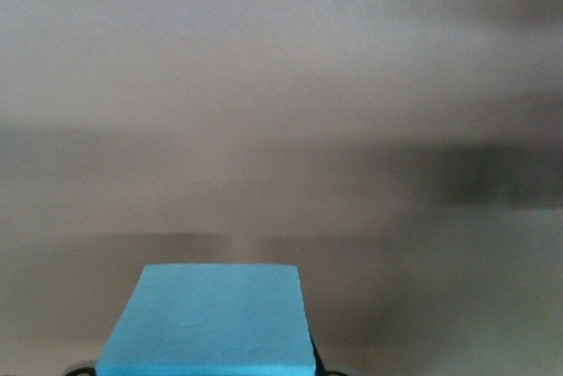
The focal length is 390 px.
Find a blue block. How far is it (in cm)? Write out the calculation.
Pixel: (205, 361)
Opposite edges: (102, 354), (312, 354)
Apparent size = 312 - 102 = 210 px
Actual size: about 5.9 cm
Distance from the camera = focal length * actual size / apparent size = 390 * 5.9 / 210 = 11.0 cm
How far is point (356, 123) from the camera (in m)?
0.21
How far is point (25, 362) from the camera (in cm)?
25.3
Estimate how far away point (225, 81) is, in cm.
19.6
